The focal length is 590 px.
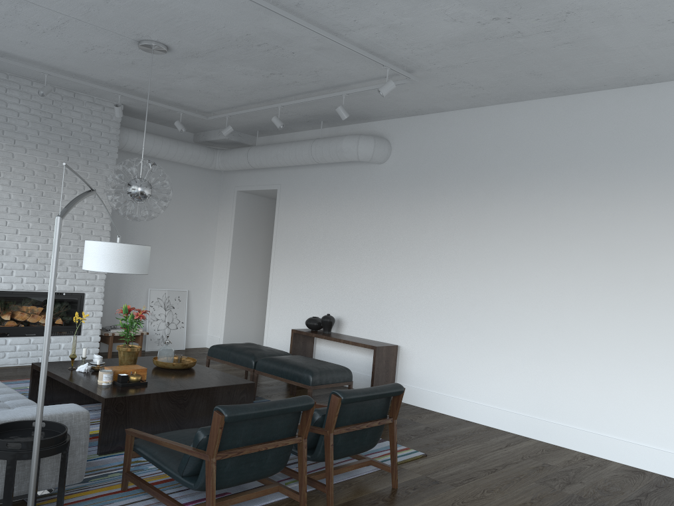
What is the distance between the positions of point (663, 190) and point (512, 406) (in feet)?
7.75

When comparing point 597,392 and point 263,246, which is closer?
point 597,392

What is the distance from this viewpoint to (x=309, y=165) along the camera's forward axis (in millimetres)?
7863

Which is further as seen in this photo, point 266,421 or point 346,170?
point 346,170

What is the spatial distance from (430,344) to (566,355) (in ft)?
4.81

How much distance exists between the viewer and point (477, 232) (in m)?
6.05

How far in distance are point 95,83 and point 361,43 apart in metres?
3.42

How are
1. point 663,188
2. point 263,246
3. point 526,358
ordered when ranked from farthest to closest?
point 263,246 → point 526,358 → point 663,188

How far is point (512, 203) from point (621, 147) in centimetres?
109

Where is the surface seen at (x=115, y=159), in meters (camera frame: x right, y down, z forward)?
(-2.76, -1.16, 7.35)

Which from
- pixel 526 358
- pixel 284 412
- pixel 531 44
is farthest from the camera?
pixel 526 358

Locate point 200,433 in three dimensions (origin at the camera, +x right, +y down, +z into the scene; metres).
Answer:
(-0.70, 0.93, 3.03)

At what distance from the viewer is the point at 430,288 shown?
6392 mm

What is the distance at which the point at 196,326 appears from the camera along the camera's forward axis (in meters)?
9.02

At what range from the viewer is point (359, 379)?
697 cm

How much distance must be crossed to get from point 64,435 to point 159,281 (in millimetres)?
5865

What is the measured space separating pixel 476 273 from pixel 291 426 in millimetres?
3271

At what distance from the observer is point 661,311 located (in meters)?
4.83

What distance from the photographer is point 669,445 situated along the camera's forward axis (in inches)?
186

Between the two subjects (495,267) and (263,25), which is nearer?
(263,25)

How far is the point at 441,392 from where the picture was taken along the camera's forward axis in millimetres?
6198

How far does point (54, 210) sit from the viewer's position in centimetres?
684

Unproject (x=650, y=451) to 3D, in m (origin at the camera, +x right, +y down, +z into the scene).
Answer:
(2.55, 1.61, 4.79)
